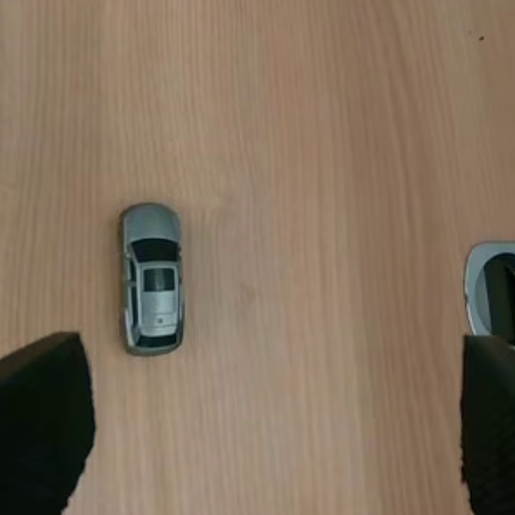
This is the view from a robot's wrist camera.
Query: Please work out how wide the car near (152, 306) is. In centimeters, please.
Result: 2.5
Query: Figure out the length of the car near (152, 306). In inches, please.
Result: 2.7
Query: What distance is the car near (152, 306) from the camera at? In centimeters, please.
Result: 29.2
